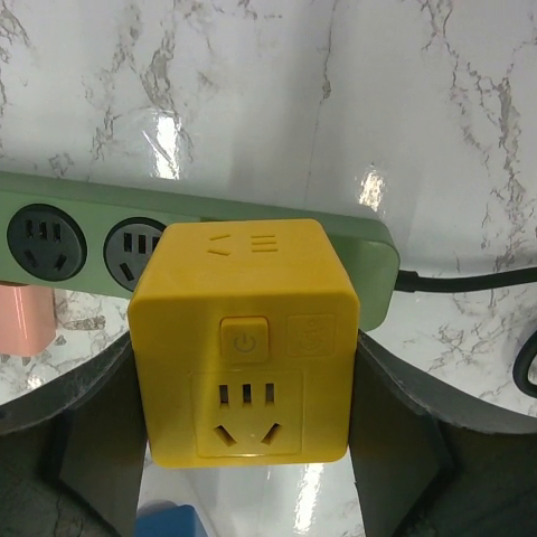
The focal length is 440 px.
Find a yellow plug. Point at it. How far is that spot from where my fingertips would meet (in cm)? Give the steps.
Where the fingertips would meet: pixel (247, 330), depth ≈ 14.9 cm
Yellow plug: pixel (244, 310), depth ≈ 10.9 cm
Ahead = object depth - fingertip depth = 10.9 - 14.9 = -4.0 cm
Right of the fingertips ≈ 0.0 cm
Down from the fingertips ≈ -1.1 cm
Distance = sqrt(ahead^2 + right^2 + down^2) = sqrt((-4.0)^2 + 0.0^2 + (-1.1)^2) = 4.1 cm
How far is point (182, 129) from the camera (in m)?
0.20
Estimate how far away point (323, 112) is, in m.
0.19
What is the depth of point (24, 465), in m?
0.06
